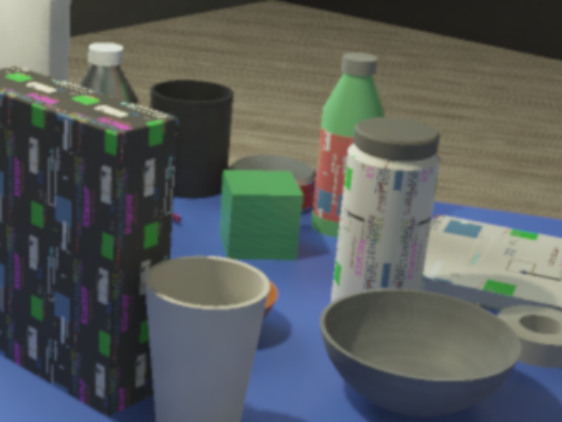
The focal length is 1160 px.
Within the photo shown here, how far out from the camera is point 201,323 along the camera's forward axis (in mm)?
676

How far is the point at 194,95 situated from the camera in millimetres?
1164

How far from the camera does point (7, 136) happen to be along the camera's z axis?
2.417ft

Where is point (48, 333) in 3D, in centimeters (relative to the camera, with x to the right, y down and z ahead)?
(-15.4, 8.2, 75.8)

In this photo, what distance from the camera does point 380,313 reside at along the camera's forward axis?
84.7 centimetres

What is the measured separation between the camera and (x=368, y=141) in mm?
843

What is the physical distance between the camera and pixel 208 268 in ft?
2.433

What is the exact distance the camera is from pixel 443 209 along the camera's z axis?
3.782 ft

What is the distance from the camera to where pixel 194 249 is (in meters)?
1.009

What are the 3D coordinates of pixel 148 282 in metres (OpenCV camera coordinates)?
(-0.080, 0.043, 0.698)

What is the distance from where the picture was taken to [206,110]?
3.583 ft

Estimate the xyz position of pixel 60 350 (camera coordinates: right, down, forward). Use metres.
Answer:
(-0.145, 0.092, 0.754)
